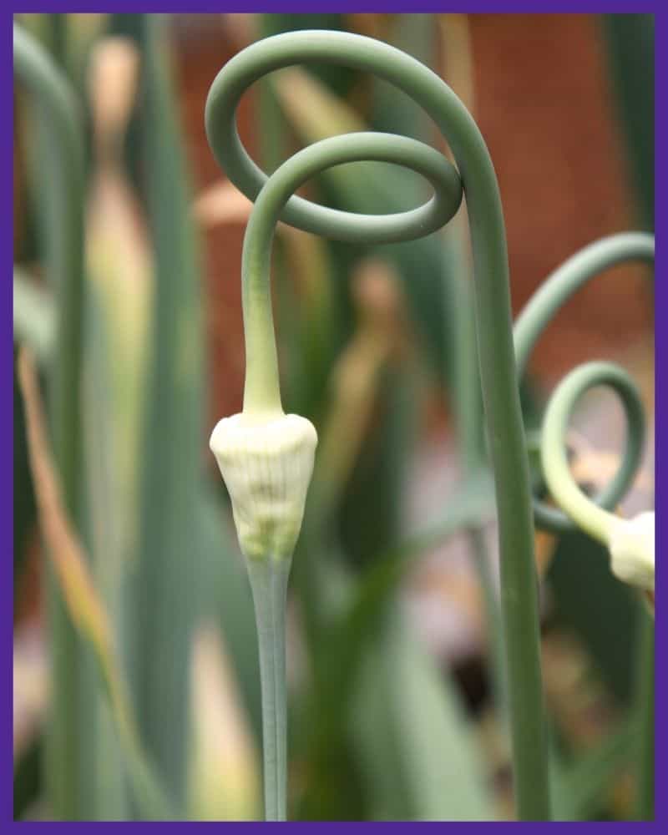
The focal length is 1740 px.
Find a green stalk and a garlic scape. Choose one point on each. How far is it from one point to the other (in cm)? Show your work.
Green stalk: pixel (60, 393), depth ≈ 49.8 cm
Garlic scape: pixel (571, 496), depth ≈ 38.3 cm
Difference across the image ≈ 13.3 cm
Depth difference = 49.8 - 38.3 = 11.5 cm
Total distance = sqrt(difference across the image^2 + depth difference^2) = sqrt(13.3^2 + 11.5^2) = 17.6 cm
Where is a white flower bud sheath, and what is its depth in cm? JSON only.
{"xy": [266, 478], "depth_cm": 34.3}
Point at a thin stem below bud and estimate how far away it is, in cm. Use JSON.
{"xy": [271, 675], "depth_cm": 33.6}
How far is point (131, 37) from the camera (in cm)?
65.1
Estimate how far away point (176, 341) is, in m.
0.66
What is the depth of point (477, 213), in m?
0.34
